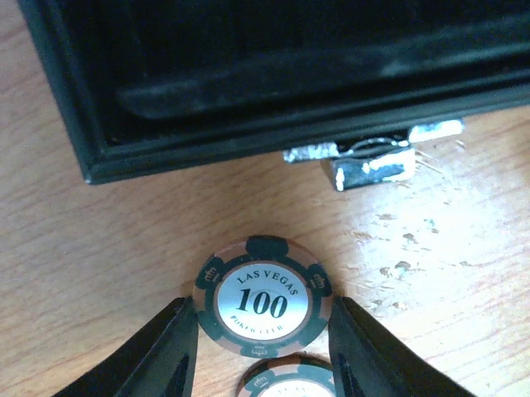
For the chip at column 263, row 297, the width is 4 cm.
